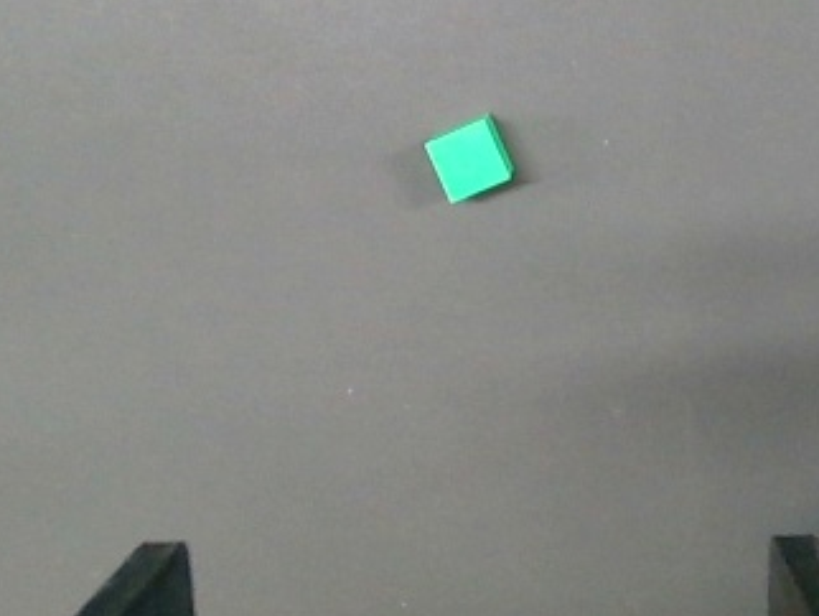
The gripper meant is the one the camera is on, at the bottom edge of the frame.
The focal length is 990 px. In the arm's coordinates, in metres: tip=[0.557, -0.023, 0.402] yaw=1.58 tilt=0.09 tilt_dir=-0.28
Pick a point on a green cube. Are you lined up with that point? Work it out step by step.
Green cube: at (466, 159)
Going straight down, the gripper lands at: (548, 214)
Gap right in the image ≈ -0.045 m
Gap up in the image ≈ 0.033 m
Image right, in the arm's axes = (cos(yaw), sin(yaw)) = (cos(1.58), sin(1.58)) = (-0.009, 1.000)
Image up, in the arm's axes = (-sin(yaw), cos(yaw)) = (-1.000, -0.009)
Move = gap right * image right + gap up * image up = -0.045 * (-0.009, 1.000) + 0.033 * (-1.000, -0.009) = (-0.033, -0.045) m
Goal = tip + move = (0.557, -0.023) + (-0.033, -0.045) = (0.524, -0.068) m
Distance to move = sqrt((-0.033)^2 + (-0.045)^2) = 0.056 m
Lined up (within 0.02 m)? 0.056 >= 0.02, so no
